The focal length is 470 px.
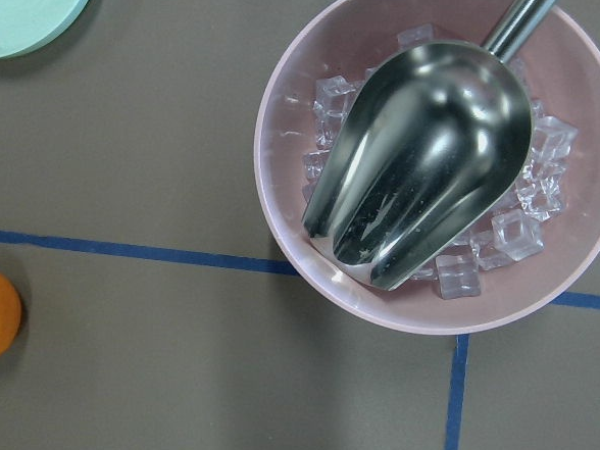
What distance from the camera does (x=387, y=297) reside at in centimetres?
29.5

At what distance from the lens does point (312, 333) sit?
357 mm

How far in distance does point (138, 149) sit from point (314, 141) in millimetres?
147

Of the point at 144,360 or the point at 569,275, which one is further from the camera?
the point at 144,360

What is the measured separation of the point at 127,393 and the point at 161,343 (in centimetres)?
4.8

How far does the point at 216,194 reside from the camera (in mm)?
369

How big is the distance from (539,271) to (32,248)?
374 mm

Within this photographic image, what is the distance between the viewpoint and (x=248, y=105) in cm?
36.8

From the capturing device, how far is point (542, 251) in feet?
0.937

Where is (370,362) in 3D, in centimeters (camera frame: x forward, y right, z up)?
(35.1, 5.3, -10.3)

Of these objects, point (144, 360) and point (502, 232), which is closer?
point (502, 232)

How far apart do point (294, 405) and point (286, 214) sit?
0.160 meters

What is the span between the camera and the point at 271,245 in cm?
36.3

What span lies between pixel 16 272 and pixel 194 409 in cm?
18.2

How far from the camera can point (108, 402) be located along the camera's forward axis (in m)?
0.374

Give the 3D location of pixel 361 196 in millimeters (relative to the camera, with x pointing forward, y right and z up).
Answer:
(280, 37, 17)

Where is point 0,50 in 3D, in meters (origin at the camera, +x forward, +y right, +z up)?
(0.385, -0.242, 0.141)

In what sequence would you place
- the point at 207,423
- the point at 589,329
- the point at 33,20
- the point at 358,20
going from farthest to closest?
1. the point at 33,20
2. the point at 207,423
3. the point at 589,329
4. the point at 358,20

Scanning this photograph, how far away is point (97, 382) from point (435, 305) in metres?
0.268

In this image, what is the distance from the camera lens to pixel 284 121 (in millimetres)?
294

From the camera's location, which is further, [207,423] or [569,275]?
[207,423]

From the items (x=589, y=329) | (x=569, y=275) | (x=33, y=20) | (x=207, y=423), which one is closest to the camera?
(x=569, y=275)

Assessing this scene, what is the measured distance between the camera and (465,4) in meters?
0.282
